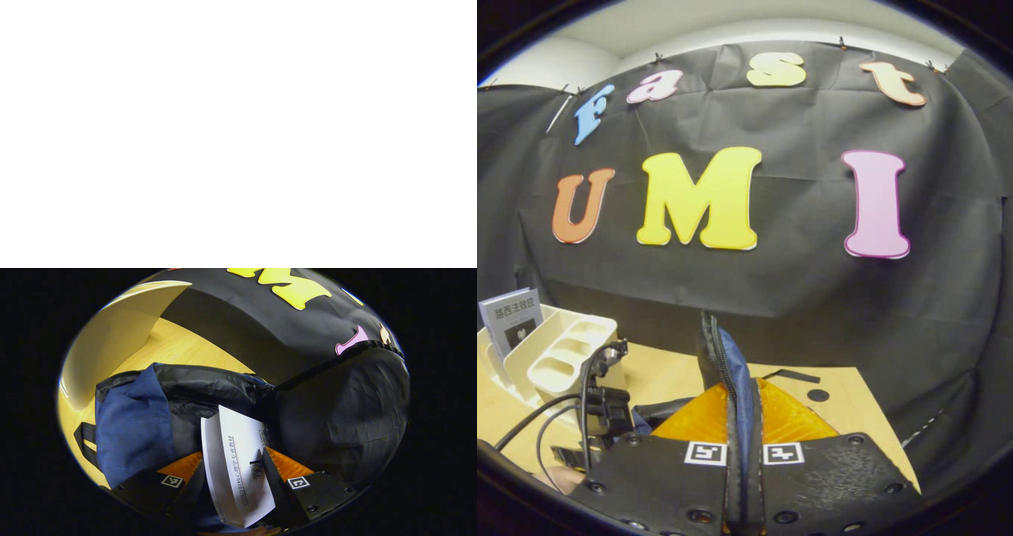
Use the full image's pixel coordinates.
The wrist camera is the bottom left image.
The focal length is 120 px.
quick q: the wooden table at [175, 346] under 0.6 m from the cam? (Y/N) Y
i need the depth for the spot at [220, 486]
Give it in metres. Along the camera's viewing axis, the spot at [220, 486] is 0.089 m out.
Determine whether the spot at [256, 490] is located at a distance greater than 0.069 m from the camera. (Y/N) Y
Pick the farther one: the spot at [247, 462] or the spot at [235, 361]. Between the spot at [247, 462] and the spot at [235, 361], the more distant from the lens is the spot at [235, 361].
Estimate depth: the spot at [244, 351]. Give it in metres. Relative to the camera, the spot at [244, 351] sits at a depth of 0.394 m.
closer to camera: the spot at [247, 348] or the spot at [221, 411]? Of the spot at [247, 348] and the spot at [221, 411], the lower depth value goes to the spot at [221, 411].
